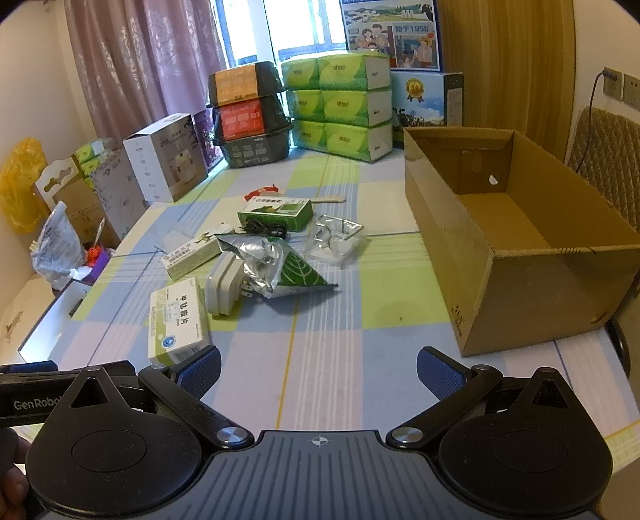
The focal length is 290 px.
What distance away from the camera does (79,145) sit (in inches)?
55.43

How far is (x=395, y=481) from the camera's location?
0.144 feet

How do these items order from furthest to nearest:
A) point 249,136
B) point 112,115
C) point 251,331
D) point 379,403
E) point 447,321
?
point 112,115, point 249,136, point 251,331, point 447,321, point 379,403

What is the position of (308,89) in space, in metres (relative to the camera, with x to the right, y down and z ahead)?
(-0.026, -0.444, 0.612)

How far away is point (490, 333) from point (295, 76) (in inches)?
27.11

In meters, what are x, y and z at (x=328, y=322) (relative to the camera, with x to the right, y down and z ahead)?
(0.010, 0.051, 0.334)

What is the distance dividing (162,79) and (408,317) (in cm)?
172.7

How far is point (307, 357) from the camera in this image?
30.4 cm

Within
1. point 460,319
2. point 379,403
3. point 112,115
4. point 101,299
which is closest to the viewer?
point 379,403

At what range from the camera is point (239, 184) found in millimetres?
646

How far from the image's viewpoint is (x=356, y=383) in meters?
0.27

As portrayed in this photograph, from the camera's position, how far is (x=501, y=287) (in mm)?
206

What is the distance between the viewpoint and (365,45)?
1.775 feet

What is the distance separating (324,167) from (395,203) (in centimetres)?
22.4

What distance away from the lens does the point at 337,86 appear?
554mm

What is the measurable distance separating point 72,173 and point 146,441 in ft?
5.60

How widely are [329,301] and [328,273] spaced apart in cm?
5.1

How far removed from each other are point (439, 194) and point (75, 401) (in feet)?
1.11

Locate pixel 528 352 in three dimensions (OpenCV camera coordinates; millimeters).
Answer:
(222, 80, 257)

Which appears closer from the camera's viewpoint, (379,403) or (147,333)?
(379,403)

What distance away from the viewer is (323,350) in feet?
1.01

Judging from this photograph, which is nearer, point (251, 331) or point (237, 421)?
point (237, 421)

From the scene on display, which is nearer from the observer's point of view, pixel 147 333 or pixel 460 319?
pixel 460 319
